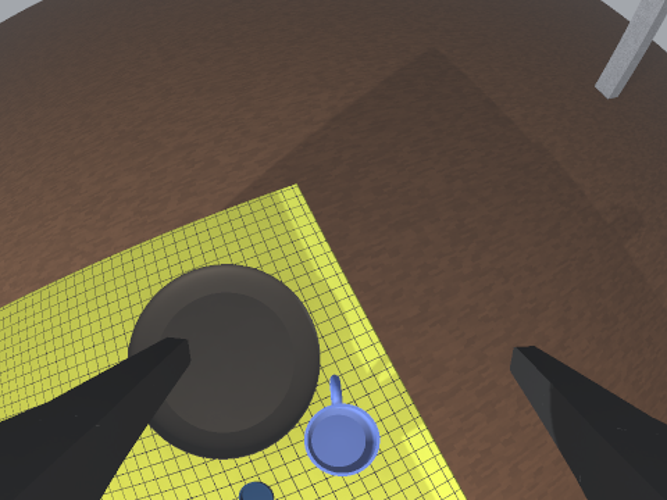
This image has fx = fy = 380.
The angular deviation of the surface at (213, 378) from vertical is 90°.
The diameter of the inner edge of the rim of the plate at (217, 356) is 249mm.
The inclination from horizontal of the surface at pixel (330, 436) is 0°.
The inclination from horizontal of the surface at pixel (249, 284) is 24°.
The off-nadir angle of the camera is 29°.
